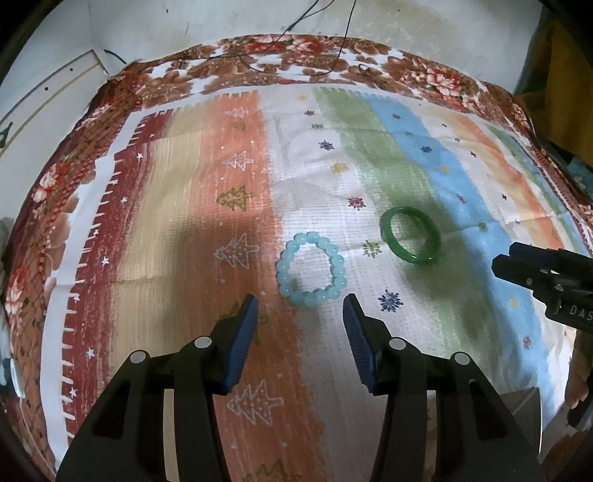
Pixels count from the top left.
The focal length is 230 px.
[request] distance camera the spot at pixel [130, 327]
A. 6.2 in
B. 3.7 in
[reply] A
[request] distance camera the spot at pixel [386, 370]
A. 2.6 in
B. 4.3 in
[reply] A
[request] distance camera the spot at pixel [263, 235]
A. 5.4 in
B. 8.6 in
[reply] B
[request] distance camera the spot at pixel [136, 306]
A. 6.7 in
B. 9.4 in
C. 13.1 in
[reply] A
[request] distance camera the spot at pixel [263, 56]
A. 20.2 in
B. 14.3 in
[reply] A
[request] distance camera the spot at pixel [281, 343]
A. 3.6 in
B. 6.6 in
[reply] B
